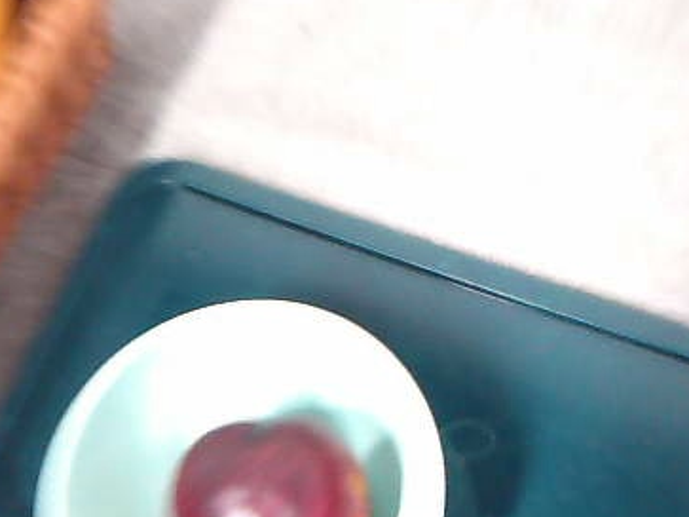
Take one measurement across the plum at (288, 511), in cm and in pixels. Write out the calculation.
Physical span ≈ 5.9 cm
Endpoints: (177, 511), (371, 511)
Span in the image = 371 - 177 = 194 px
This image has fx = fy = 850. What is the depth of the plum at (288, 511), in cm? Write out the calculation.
Distance from the camera = focal length × physical span / span in the image = 850 × 5.9 / 194 = 25.9 cm
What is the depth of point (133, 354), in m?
0.268
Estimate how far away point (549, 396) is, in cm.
29.6
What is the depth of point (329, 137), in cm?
34.3
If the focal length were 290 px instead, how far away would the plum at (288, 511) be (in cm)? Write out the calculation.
Distance from the camera = focal length × physical span / span in the image = 290 × 5.9 / 194 = 8.8 cm
